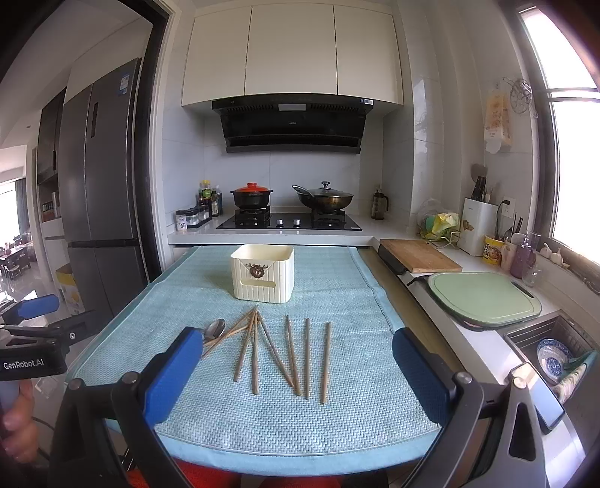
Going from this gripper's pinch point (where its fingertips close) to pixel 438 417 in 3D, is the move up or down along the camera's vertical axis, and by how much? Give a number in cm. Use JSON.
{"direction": "down", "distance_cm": 2.2}

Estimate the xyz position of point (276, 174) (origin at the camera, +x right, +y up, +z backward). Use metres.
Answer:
(-0.136, 0.581, -1.503)

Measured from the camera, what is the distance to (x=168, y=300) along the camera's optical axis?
60.8 centimetres

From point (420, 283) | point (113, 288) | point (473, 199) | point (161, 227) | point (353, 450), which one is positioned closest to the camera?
point (353, 450)

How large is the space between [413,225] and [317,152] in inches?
31.38

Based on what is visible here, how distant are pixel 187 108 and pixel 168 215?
26.45 inches

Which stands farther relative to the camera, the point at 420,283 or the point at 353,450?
the point at 420,283

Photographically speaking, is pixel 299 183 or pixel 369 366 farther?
pixel 299 183

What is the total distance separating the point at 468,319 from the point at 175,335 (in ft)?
2.196

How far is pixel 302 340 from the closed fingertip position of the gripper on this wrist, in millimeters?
379

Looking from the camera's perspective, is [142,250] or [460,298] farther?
[142,250]

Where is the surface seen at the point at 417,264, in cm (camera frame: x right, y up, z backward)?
(38.9, -1.5, -66.7)

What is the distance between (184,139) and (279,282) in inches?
43.96

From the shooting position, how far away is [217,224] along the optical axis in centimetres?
124.6

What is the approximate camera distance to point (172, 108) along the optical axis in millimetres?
902

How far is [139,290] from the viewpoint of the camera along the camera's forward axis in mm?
1113

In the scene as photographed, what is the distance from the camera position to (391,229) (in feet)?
3.910

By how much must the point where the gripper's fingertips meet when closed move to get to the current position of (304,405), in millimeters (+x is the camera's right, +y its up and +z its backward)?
(12, -201, -192)

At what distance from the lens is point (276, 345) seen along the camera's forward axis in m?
0.465

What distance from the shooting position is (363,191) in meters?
1.522

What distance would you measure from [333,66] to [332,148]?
550mm

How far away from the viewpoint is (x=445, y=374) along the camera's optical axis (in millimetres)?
69

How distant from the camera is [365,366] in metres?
0.402

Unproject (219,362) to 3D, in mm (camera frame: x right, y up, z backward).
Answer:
(-153, -203, -410)

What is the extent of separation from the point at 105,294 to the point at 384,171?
2093mm

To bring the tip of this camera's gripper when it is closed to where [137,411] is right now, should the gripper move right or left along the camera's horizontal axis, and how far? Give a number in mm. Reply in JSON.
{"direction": "left", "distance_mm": 54}

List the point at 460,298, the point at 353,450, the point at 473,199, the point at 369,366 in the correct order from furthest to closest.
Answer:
the point at 473,199, the point at 460,298, the point at 369,366, the point at 353,450
